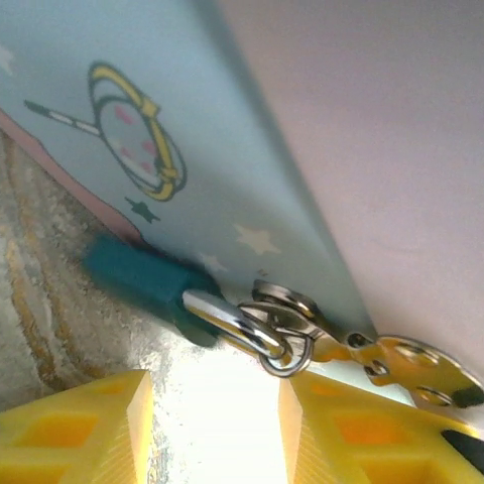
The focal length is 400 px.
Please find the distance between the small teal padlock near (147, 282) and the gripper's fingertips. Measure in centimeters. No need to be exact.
Close to 3cm.

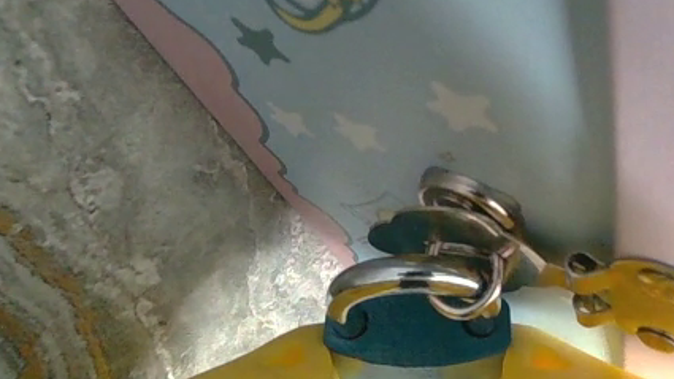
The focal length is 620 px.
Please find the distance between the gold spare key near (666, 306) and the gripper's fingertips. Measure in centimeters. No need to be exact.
Close to 4cm.

